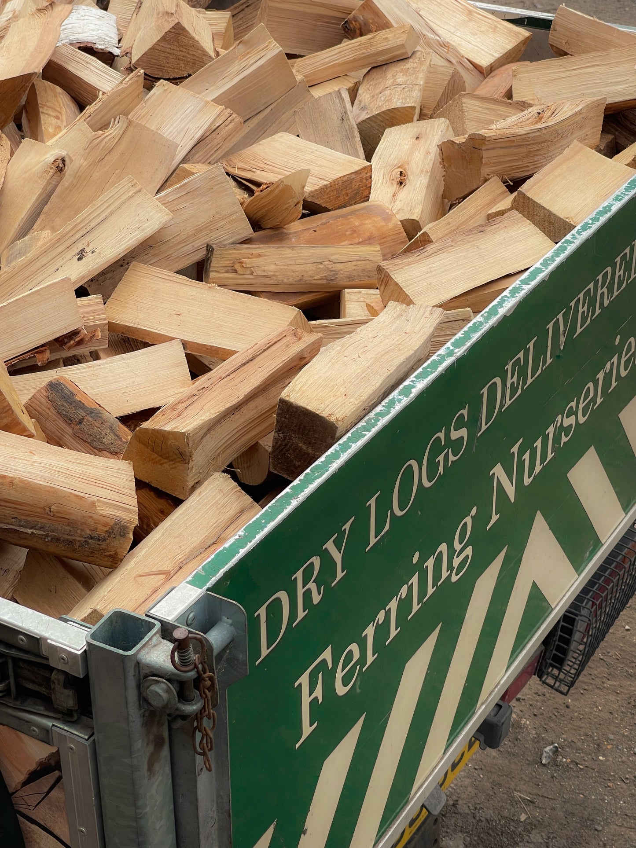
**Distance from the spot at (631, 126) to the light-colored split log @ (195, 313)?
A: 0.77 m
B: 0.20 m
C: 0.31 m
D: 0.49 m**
A

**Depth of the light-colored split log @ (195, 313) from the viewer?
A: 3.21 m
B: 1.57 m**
B

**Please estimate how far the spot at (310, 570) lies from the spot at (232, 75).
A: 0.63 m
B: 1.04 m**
B

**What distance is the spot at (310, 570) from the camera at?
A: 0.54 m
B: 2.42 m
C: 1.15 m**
C

